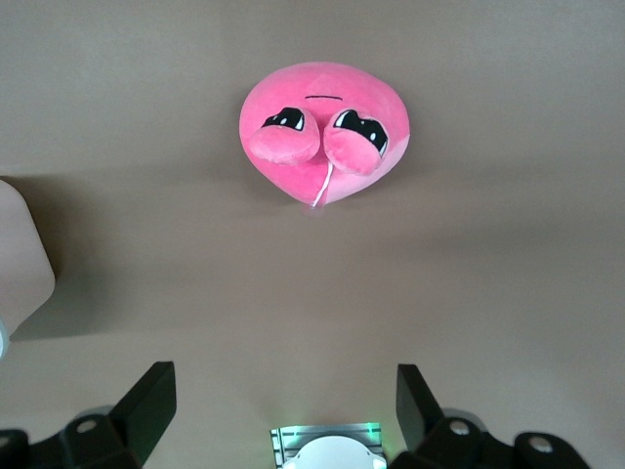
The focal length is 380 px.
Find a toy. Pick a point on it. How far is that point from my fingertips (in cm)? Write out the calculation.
Where the fingertips would meet: pixel (290, 373), depth ≈ 16.4 cm
Toy: pixel (324, 127), depth ≈ 33.6 cm
Forward = object depth - fingertip depth = 33.6 - 16.4 = 17.2 cm
Right of the fingertips ≈ 1.9 cm
Down from the fingertips ≈ -15.6 cm
Total distance = √(forward² + right² + down²) = √(17.2² + 1.9² + (-15.6)²) = 23.3 cm
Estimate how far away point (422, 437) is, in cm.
11.5
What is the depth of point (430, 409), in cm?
11.5
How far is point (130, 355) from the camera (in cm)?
61.4
